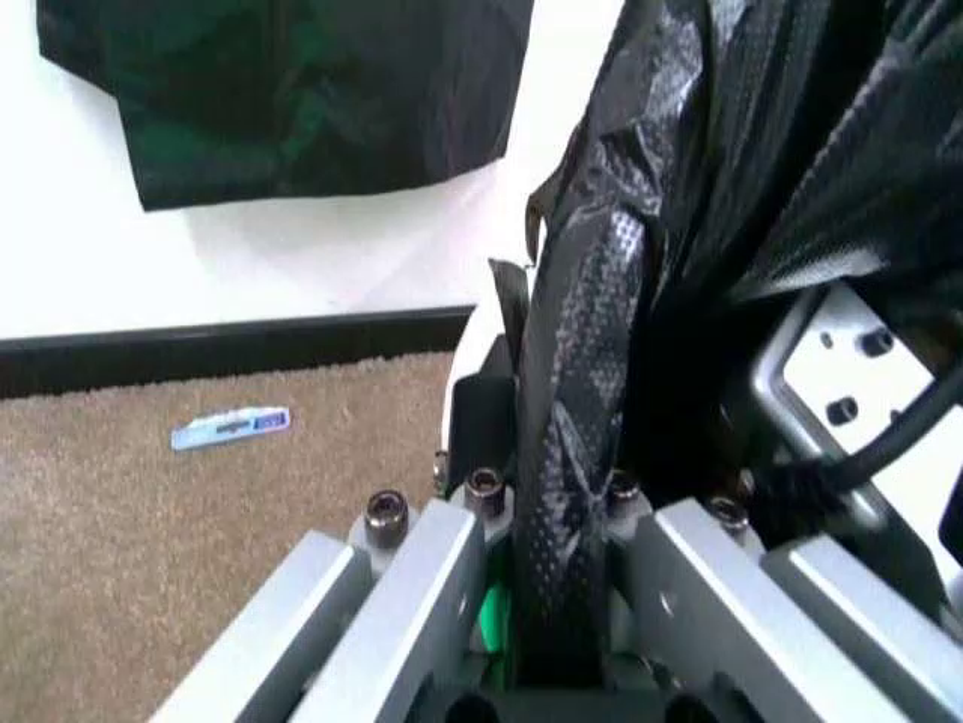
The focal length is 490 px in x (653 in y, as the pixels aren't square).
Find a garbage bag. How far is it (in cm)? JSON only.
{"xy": [252, 98], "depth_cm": 29.8}
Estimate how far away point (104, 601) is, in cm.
37.8
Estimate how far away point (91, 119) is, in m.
0.348
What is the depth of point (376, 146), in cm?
34.4
